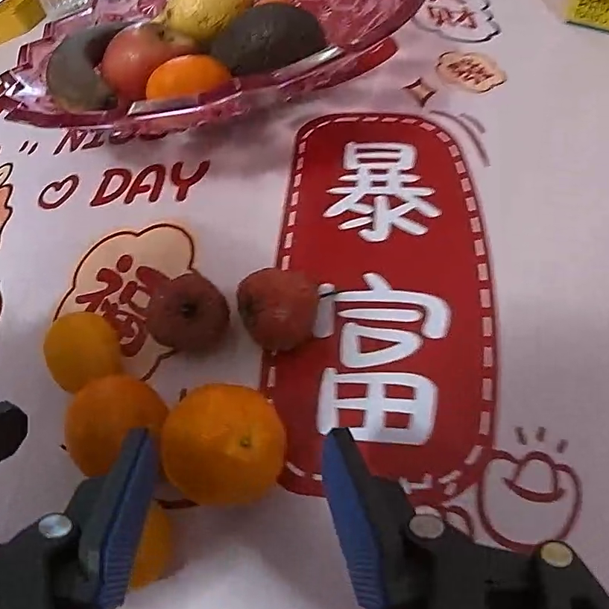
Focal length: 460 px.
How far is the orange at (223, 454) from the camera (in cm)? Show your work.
Real size ~ 3.7 cm
Edge pixels: (223, 385), (223, 504)
Size in the image = 504 - 385 = 119 px
Distance from the camera = focal length * real size / size in the image = 460 * 3.7 / 119 = 14.3 cm
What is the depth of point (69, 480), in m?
0.17
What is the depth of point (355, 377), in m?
0.17
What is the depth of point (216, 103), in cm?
17.2
